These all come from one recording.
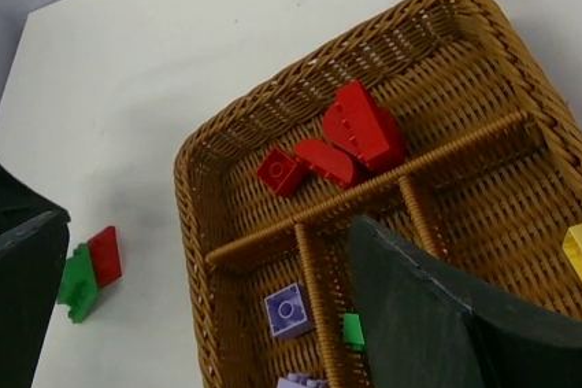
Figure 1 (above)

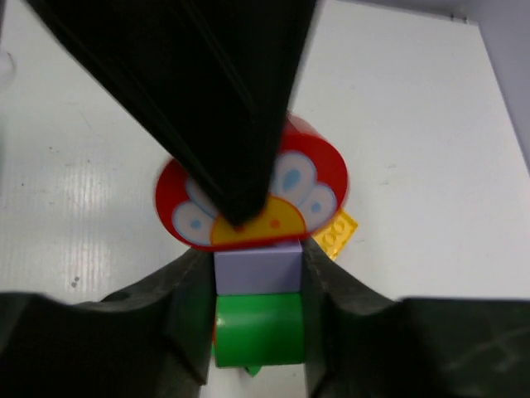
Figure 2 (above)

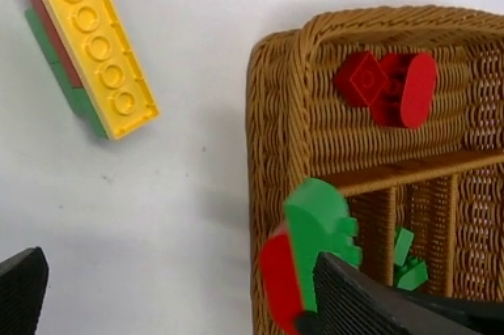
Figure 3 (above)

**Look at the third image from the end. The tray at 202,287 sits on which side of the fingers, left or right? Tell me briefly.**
Hmm, left.

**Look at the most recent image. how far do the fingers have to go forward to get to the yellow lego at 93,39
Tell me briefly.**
Close to 15 cm.

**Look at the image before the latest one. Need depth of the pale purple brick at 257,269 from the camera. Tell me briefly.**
Roughly 12 cm.

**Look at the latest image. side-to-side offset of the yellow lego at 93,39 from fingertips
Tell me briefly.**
Probably 5 cm to the left.

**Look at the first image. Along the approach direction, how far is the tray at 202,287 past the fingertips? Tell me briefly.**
12 cm from the fingertips.

